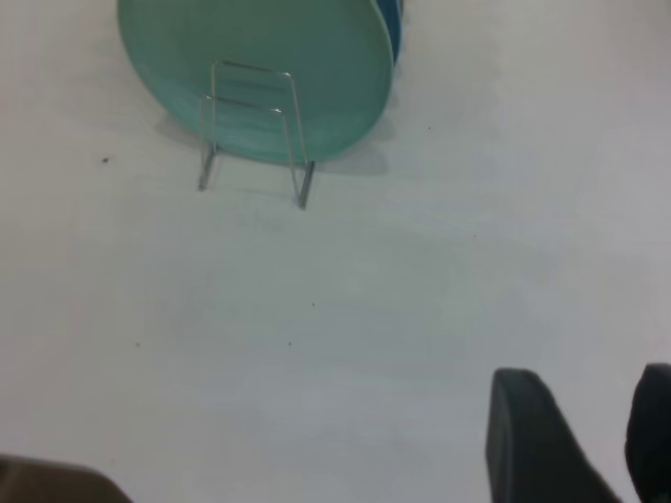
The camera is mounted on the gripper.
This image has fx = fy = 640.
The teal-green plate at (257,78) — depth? ~19.3in
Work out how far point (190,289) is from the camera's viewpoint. ~18.8in
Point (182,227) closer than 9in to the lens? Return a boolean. False
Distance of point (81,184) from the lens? ~20.7in
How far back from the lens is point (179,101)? ~20.4in
